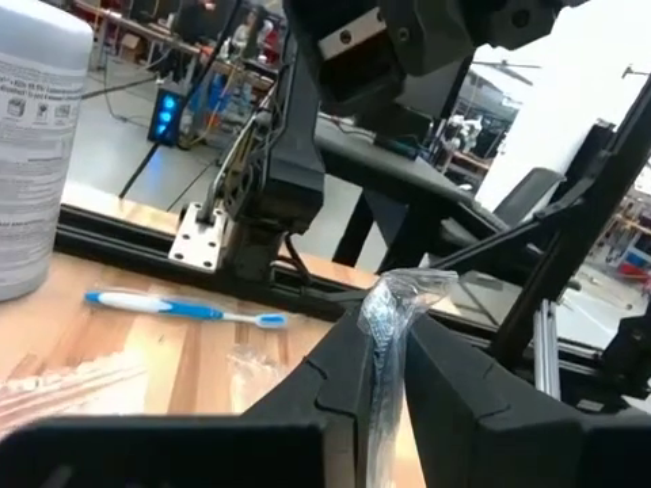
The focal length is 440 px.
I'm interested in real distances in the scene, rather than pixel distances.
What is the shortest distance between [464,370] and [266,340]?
14.76 inches

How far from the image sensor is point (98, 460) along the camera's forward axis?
3.7 centimetres

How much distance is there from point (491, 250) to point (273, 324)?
10.51 inches

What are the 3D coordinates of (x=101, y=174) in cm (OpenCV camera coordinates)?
(-144.5, -45.1, 289.1)

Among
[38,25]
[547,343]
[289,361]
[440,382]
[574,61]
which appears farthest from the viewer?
[574,61]

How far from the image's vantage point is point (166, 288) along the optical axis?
0.446 meters

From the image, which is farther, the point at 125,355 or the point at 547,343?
the point at 547,343

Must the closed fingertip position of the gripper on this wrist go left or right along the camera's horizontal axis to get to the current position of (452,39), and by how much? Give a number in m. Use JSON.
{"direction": "right", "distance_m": 0.033}

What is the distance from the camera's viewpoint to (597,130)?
3703 mm

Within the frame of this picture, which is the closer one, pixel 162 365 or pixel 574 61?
pixel 162 365

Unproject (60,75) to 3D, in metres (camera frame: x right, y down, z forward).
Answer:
(-0.178, -0.114, 0.302)

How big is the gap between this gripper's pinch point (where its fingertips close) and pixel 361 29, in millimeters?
145

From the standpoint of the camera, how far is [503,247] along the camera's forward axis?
51.0 cm

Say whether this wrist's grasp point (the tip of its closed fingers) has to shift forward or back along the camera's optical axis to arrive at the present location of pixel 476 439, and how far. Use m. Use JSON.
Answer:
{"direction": "back", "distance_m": 0.051}

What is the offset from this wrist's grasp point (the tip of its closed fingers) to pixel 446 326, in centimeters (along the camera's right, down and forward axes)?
(15.2, 9.3, 48.8)

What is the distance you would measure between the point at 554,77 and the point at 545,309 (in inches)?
168.66

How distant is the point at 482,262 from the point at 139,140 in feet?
12.512

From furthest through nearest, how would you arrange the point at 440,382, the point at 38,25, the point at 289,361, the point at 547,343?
the point at 547,343, the point at 289,361, the point at 38,25, the point at 440,382

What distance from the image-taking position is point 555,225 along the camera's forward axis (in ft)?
1.658

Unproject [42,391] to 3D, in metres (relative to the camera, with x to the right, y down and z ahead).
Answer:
(-0.182, 0.095, 0.289)

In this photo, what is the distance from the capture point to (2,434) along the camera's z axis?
0.833ft

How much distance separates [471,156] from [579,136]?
3.582 ft

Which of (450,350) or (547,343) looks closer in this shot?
(450,350)

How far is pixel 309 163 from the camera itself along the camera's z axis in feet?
1.468

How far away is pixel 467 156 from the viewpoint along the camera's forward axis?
4766mm

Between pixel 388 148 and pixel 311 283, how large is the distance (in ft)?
2.088

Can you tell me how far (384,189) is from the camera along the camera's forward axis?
0.866 metres
